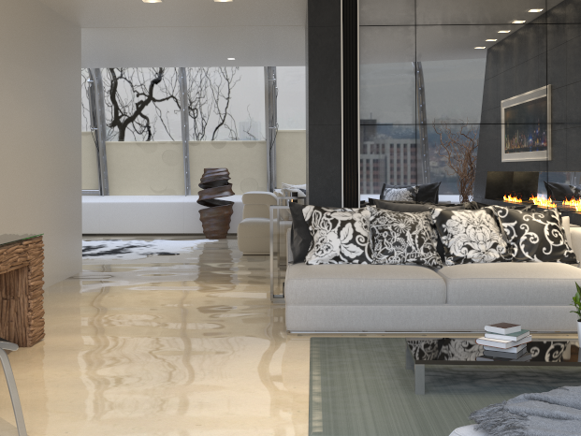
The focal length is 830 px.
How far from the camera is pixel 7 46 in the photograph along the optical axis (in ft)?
23.8

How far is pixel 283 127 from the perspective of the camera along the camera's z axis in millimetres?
15104

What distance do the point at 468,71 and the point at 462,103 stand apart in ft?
0.93

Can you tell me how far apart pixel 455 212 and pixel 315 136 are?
4.69ft

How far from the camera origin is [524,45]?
727cm

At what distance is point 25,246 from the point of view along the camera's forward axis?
548 cm

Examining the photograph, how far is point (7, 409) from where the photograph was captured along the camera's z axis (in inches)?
165

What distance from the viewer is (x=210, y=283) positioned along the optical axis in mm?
8838

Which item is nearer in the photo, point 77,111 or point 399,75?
point 399,75

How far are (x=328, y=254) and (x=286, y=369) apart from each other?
5.31 ft

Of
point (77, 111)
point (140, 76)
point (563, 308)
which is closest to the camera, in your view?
point (563, 308)

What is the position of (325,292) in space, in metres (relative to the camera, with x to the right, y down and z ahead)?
(0.25, 0.53, 6.01)

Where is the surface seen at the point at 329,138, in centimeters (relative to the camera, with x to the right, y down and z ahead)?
(35, -70, 734)

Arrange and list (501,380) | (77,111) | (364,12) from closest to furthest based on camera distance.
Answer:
(501,380) < (364,12) < (77,111)

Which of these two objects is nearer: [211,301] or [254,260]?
[211,301]

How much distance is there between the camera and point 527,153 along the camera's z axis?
733 cm

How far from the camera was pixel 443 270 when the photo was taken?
252 inches

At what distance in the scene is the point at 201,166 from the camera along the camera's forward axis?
1530 cm

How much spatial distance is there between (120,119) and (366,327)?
33.2ft

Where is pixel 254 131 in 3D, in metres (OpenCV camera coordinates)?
(-0.65, -1.59, 15.14)

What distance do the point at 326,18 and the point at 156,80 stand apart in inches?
317

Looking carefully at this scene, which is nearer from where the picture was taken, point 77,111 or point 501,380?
point 501,380

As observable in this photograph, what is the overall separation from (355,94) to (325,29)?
2.10 ft
